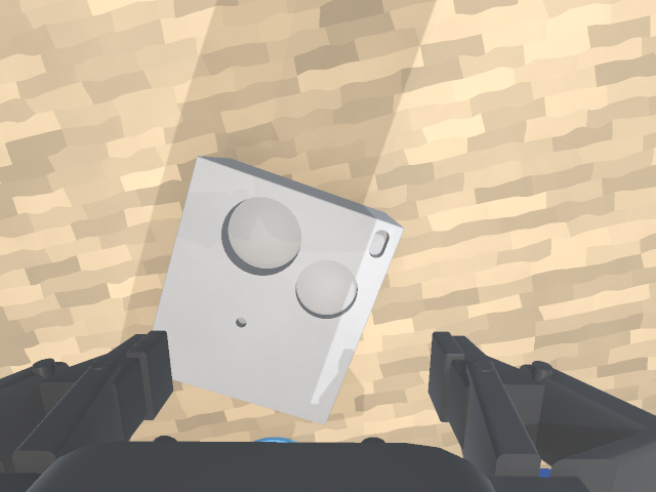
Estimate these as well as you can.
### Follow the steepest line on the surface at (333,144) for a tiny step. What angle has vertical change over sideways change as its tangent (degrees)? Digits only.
0

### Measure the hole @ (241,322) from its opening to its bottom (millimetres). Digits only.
6

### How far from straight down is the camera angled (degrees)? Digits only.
13

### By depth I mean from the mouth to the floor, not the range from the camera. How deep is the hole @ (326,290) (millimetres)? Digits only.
6

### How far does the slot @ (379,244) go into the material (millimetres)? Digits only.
8

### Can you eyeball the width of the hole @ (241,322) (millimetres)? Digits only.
7

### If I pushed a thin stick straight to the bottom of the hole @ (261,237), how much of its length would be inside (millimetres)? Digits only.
15

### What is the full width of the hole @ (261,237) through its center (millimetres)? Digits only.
49

